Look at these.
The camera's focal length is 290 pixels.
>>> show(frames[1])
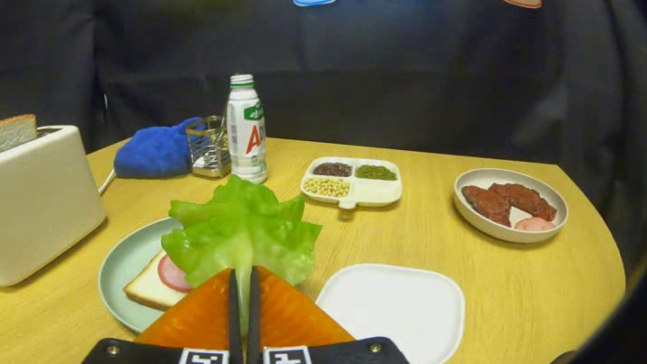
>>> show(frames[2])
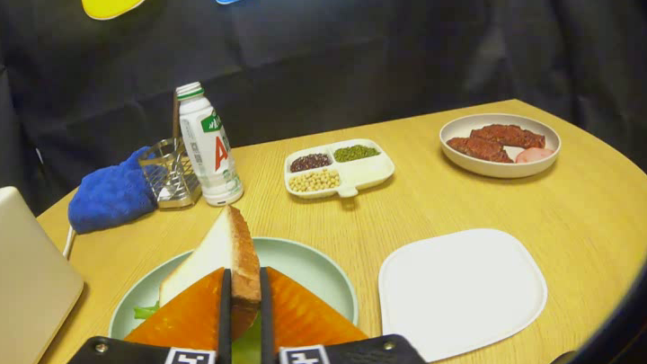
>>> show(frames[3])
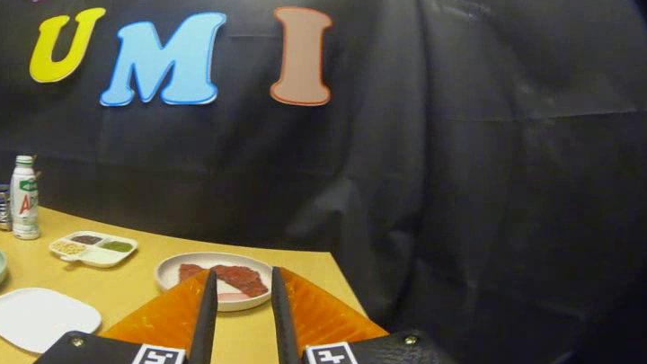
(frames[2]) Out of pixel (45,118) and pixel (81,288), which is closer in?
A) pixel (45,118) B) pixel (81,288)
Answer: B) pixel (81,288)
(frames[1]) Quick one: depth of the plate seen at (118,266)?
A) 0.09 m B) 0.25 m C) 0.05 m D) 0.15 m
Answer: B) 0.25 m
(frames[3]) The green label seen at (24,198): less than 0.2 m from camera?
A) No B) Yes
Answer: A) No
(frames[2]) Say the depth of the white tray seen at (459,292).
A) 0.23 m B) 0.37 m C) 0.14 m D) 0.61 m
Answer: A) 0.23 m
